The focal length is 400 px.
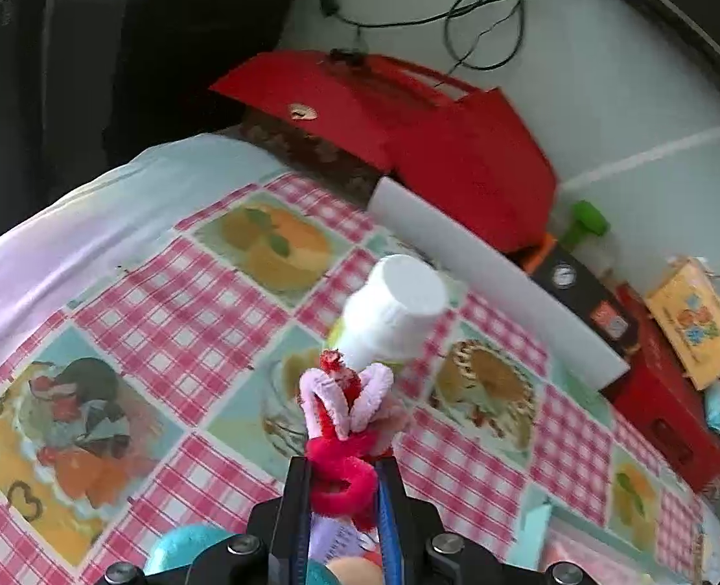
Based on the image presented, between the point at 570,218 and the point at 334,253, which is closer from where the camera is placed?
the point at 334,253

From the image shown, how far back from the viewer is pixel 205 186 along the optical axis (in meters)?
0.375

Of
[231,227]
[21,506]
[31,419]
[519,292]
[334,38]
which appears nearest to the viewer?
[21,506]

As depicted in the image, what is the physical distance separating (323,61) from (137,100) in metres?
0.313

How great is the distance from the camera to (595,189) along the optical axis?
61.8 centimetres

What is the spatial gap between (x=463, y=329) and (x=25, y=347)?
374 mm

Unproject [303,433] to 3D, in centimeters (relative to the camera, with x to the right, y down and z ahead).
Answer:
(-3.8, 9.3, 25.2)

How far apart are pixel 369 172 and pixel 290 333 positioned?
381mm

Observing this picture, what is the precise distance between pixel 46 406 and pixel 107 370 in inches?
1.92

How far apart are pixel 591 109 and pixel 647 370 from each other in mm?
436

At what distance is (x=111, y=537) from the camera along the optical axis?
0.508 ft

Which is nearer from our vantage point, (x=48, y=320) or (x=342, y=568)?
(x=342, y=568)

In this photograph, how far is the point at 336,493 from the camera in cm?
10.2

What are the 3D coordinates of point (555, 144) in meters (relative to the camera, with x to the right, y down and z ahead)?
(0.344, -0.276, 0.616)

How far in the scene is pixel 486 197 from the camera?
1.441 feet

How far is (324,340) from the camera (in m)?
0.311

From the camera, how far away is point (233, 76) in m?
0.520

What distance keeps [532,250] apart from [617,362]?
7.37 inches

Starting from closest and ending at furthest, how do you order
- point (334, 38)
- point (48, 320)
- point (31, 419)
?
point (31, 419) → point (48, 320) → point (334, 38)

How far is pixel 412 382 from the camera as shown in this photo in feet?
1.042

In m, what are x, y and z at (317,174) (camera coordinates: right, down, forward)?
(-0.067, -0.196, 0.637)

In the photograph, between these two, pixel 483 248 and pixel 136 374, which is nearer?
pixel 136 374

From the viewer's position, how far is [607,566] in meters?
0.247
